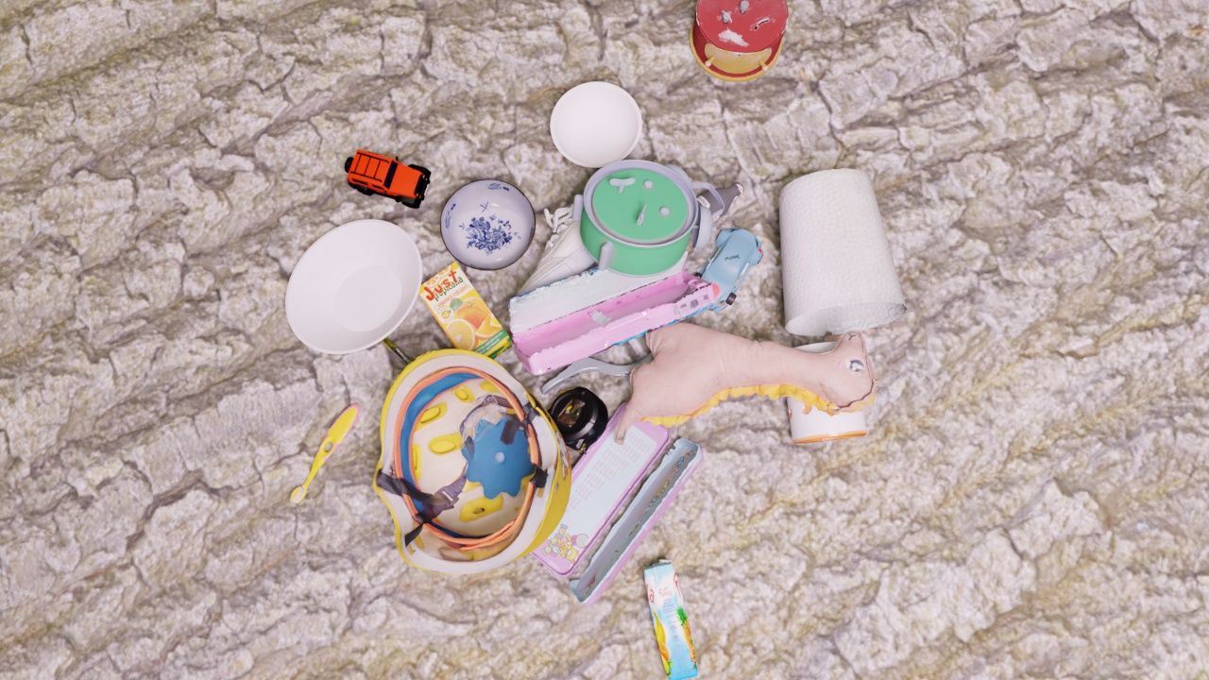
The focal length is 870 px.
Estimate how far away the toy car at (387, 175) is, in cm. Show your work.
Endpoints: (344, 166), (426, 189)
Physical size ≈ 10.4 cm
Apparent size = √((426 − 344)² + (189 − 166)²) = 85 px
Distance = focal length × physical size ÷ apparent size = 870 × 10.4 ÷ 85 = 106.4 cm
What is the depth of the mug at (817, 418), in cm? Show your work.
Endpoints: (826, 342), (826, 441)
Physical size ≈ 11.3 cm
Apparent size = 441 − 342 = 99 px
Distance = focal length × physical size ÷ apparent size = 870 × 11.3 ÷ 99 = 99.3 cm
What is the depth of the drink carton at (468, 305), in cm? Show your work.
Endpoints: (434, 275), (493, 359)
Physical size ≈ 12.2 cm
Apparent size = √((493 − 434)² + (359 − 275)²) = 103 px
Distance = focal length × physical size ÷ apparent size = 870 × 12.2 ÷ 103 = 103.0 cm
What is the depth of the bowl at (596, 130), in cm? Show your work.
Endpoints: (549, 123), (643, 123)
Physical size ≈ 11.5 cm
Apparent size = 643 − 549 = 94 px
Distance = focal length × physical size ÷ apparent size = 870 × 11.5 ÷ 94 = 106.4 cm
